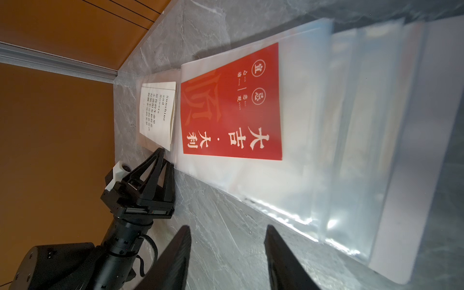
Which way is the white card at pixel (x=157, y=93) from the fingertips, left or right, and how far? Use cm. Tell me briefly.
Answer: 13.9 centimetres left, approximately.
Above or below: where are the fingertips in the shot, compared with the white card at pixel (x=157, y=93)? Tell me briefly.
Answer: The fingertips appear below the white card at pixel (x=157, y=93) in the shot.
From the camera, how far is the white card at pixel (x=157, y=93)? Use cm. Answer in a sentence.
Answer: I'd say 31.6 centimetres.
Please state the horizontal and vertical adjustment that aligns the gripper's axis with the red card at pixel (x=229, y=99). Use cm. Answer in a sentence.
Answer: It's 0.1 centimetres right and 4.8 centimetres up.
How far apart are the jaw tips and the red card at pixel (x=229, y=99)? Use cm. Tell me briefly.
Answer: Roughly 12.4 centimetres.
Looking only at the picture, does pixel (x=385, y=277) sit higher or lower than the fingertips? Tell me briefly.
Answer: Pixel (x=385, y=277) is lower in the picture.
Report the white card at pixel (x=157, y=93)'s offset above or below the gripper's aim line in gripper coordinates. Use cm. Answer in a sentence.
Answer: Shift 2.5 centimetres up.
